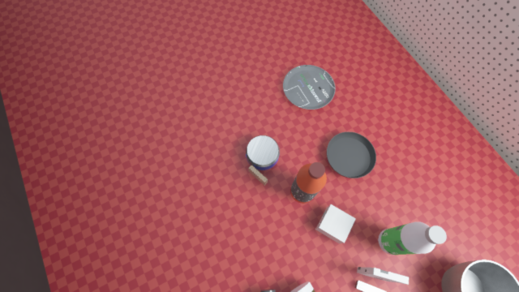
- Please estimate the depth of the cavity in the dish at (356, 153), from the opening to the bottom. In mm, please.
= 18
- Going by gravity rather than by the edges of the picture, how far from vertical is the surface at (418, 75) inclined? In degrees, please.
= 90
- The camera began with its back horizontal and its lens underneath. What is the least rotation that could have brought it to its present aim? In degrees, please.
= 22
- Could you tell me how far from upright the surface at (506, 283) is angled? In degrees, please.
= 4
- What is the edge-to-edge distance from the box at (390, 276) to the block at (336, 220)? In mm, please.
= 61
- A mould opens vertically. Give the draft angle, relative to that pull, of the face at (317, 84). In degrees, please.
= 90
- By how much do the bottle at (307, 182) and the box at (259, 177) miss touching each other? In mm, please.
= 59
